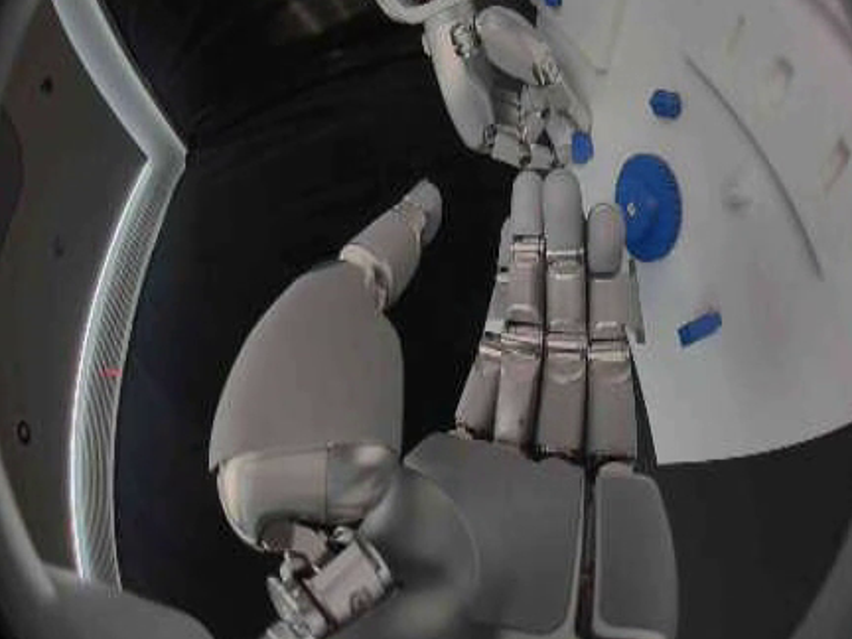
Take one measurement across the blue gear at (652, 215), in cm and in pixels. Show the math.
Physical size ≈ 5.7 cm
Opposite edges: (638, 154), (662, 256)
Size in the image = √((662 - 638)² + (256 - 154)²) = 105 px
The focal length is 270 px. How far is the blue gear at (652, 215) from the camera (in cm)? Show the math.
Distance = focal length · physical size / size in the image = 270 · 5.7 / 105 = 14.7 cm
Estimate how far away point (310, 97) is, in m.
1.23
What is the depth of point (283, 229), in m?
0.89
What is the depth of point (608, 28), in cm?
13.8
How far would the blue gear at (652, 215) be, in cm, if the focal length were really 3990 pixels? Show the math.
Distance = focal length · physical size / size in the image = 3990 · 5.7 / 105 = 216.6 cm
